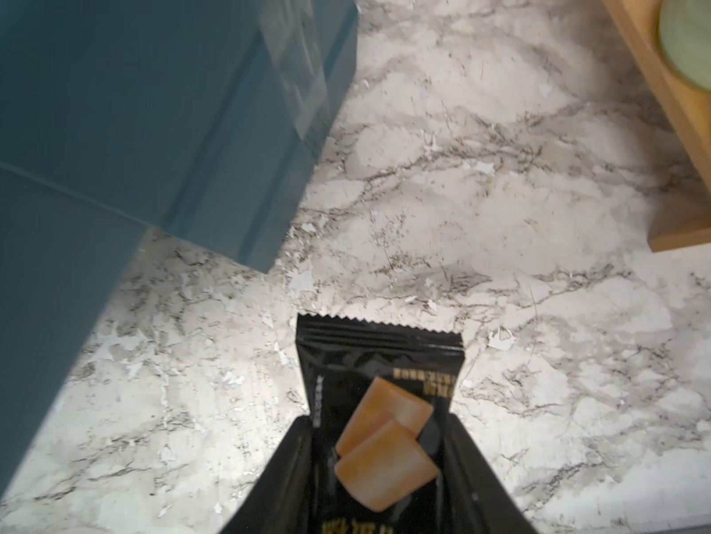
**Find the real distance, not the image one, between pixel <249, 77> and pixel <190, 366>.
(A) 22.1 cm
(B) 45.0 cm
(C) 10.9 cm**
A

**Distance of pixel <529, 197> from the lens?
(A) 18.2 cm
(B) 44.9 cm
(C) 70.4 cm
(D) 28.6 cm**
D

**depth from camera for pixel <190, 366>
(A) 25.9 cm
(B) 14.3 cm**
A

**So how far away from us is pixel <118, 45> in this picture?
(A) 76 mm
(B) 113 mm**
A

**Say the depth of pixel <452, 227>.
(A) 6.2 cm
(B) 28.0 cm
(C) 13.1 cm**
B

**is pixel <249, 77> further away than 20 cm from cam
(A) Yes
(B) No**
B

